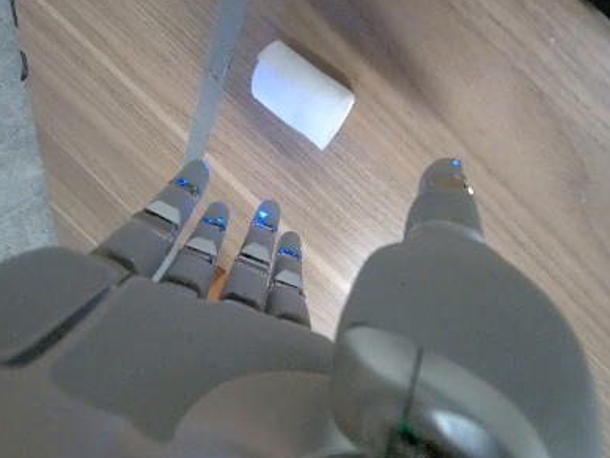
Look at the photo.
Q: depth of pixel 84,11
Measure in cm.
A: 29.9
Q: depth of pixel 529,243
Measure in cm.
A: 20.7
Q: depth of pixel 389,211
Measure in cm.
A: 24.8
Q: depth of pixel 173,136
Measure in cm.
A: 33.3
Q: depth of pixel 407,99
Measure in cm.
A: 19.7
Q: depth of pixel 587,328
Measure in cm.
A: 21.8
